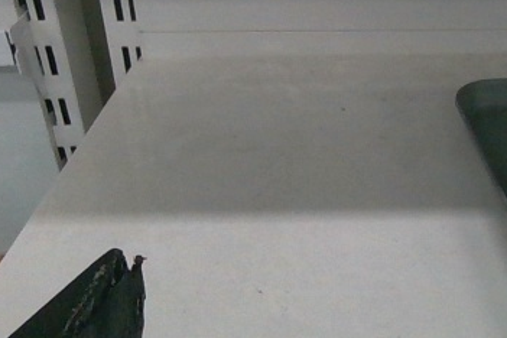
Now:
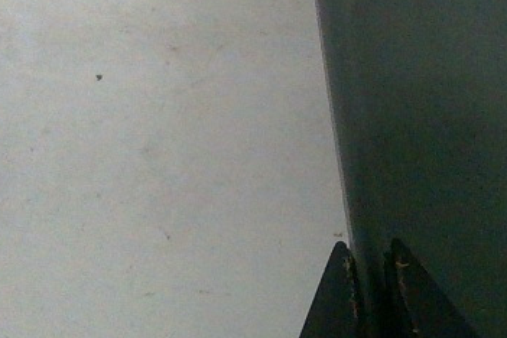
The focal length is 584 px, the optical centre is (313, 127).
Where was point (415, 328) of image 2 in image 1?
on the gripper
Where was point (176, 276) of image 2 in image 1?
[414, 181]
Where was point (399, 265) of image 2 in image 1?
on the gripper
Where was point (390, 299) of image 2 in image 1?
on the gripper
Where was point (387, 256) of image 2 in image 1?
on the gripper
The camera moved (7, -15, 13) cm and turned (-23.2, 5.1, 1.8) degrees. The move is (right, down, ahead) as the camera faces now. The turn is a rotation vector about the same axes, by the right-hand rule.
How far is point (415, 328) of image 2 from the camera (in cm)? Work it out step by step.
Match in image 1: it moves with the camera, so can't triangulate
Estimated depth: about 7.6 cm
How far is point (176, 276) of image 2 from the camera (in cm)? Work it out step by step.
Match in image 1: (414, 181)
Lens distortion: small
Without the rotation = (414, 181) rotated by (23.2, -5.1, -1.8) degrees = (362, -64)
Disparity in y = -64 - 276 = -340 px
Pixels from centre = -64 - 127 = -191 px
Depth = (focal length * move down - pixels from centre * move ahead) / disparity = (584 * (-15) - (-191) * 13) / (-340) = (-8760 - (-2483)) / (-340) = -6277 / (-340) = 18.5 cm
